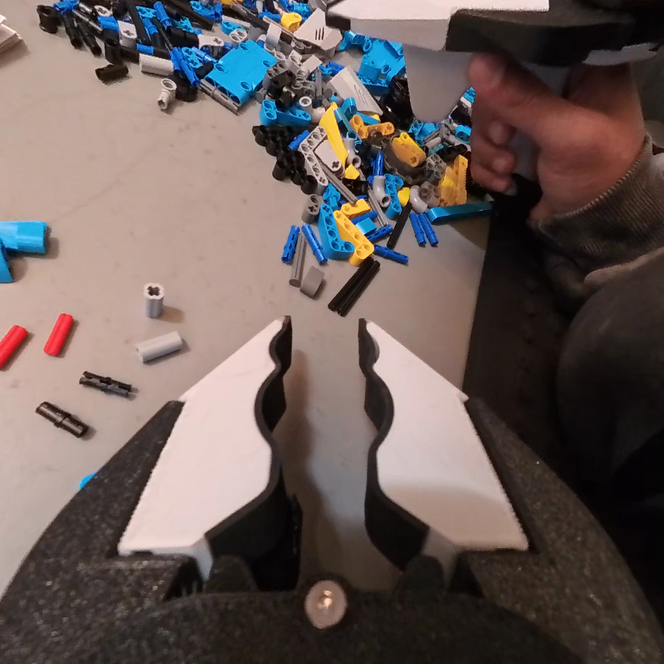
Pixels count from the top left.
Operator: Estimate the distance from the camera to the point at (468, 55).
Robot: 19.7 centimetres or so.
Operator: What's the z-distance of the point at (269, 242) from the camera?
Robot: Depth: 20.2 centimetres.
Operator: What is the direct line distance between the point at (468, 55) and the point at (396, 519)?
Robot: 22.0 centimetres
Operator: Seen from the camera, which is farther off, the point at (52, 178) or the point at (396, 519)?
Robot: It's the point at (52, 178).
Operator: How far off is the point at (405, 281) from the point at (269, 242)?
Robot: Roughly 8.5 centimetres.
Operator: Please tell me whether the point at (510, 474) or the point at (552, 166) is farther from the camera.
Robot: The point at (552, 166) is further.
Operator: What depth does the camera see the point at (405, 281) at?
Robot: It's 23.3 centimetres away.
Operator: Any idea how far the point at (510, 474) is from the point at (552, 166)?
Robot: roughly 20.3 centimetres
